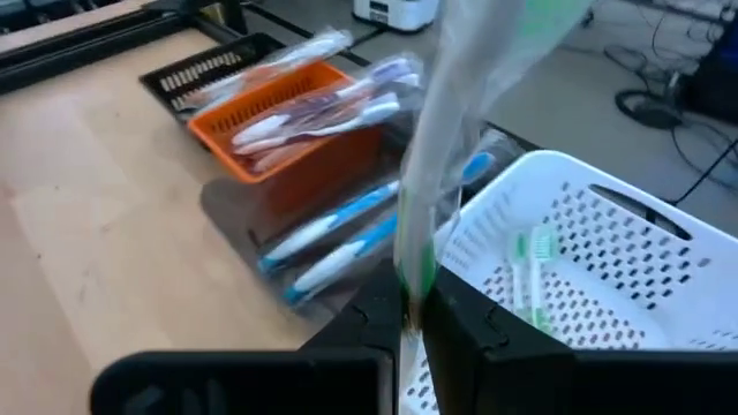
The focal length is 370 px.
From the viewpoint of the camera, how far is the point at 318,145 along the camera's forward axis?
303 millimetres

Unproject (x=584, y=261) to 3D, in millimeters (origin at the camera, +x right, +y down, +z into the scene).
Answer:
(157, 39, 272)

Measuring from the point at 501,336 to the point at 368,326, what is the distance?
0.022 metres

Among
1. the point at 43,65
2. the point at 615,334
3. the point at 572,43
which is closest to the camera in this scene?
the point at 615,334

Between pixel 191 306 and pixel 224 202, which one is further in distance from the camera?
pixel 224 202

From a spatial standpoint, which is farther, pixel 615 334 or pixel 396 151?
pixel 396 151

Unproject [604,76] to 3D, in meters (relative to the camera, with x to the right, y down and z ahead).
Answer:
(1.287, -0.726, 2.027)

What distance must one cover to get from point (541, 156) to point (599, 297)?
11.6 centimetres

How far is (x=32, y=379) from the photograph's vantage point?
0.247 meters

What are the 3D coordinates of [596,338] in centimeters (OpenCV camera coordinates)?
(15.7, 9.0, 25.6)

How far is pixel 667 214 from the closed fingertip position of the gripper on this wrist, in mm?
198

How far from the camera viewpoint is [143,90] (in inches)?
18.45

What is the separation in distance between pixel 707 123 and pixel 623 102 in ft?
1.200

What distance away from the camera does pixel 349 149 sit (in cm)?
33.3

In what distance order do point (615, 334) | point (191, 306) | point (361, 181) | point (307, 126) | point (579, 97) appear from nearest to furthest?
1. point (615, 334)
2. point (191, 306)
3. point (307, 126)
4. point (361, 181)
5. point (579, 97)

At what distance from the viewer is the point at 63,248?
31.4 centimetres

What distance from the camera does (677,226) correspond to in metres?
0.220

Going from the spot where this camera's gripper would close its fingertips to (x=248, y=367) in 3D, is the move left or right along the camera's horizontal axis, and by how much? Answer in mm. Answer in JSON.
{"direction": "left", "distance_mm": 22}

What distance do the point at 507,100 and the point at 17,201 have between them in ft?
6.330

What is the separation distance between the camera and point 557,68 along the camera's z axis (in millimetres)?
2093

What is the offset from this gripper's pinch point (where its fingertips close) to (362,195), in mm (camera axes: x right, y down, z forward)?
(-17, -29, 192)

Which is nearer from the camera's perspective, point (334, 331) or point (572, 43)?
point (334, 331)

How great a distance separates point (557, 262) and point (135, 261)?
0.340 meters

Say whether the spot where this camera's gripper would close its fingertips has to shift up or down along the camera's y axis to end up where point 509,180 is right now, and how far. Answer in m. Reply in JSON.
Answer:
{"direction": "up", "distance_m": 0.037}

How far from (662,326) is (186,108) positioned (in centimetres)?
46.5

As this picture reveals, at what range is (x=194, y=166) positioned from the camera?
0.377 m

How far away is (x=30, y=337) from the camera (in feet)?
0.872
